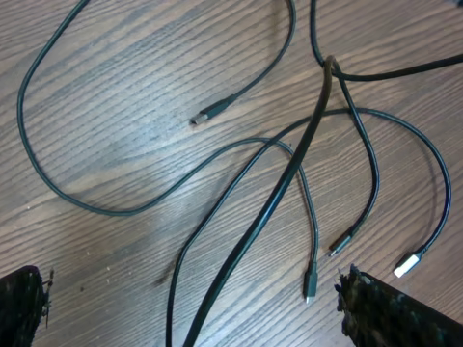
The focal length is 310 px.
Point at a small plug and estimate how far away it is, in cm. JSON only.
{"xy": [412, 258], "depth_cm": 33.1}
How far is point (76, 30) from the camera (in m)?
0.281
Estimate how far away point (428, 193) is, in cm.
34.2
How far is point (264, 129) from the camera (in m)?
0.310
